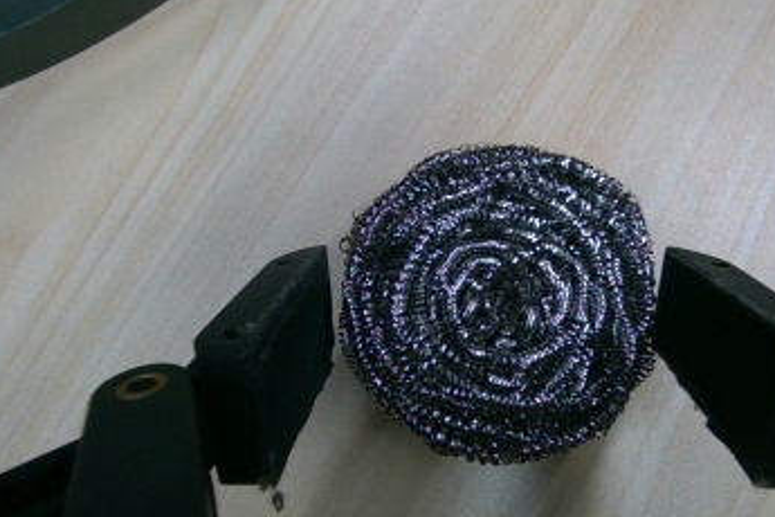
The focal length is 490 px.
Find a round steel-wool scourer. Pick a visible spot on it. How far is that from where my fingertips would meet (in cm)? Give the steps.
Where the fingertips would meet: at (493, 279), depth ≈ 11.4 cm
Round steel-wool scourer: at (499, 300), depth ≈ 8.0 cm
Forward = object depth − fingertip depth = 8.0 − 11.4 = -3.4 cm
Right of the fingertips ≈ -0.2 cm
Down from the fingertips ≈ 0.1 cm
Total distance = √(forward² + right² + down²) = √((-3.4)² + (-0.2)² + 0.1²) = 3.4 cm
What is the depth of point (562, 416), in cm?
8.1
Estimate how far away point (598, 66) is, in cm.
12.9
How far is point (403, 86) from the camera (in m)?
0.127
